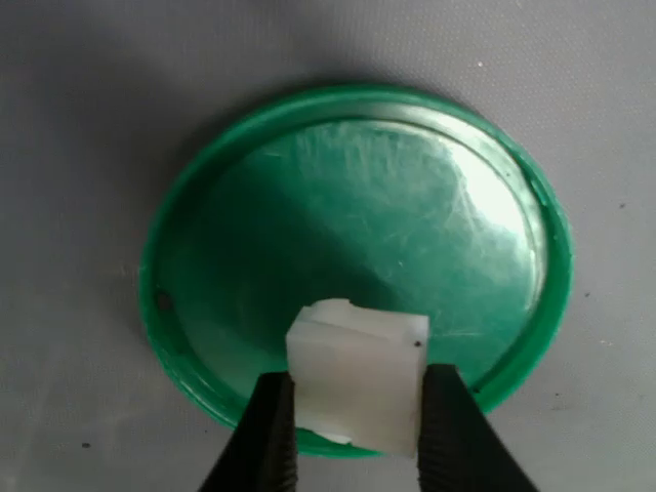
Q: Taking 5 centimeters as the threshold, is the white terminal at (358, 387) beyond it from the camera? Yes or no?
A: yes
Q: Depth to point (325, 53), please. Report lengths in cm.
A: That's 11.0 centimeters.
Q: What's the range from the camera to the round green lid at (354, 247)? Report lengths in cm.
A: Its depth is about 12.6 centimeters.
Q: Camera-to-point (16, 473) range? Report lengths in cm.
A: It's 15.5 centimeters away.
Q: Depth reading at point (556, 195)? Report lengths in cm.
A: 12.7 centimeters.
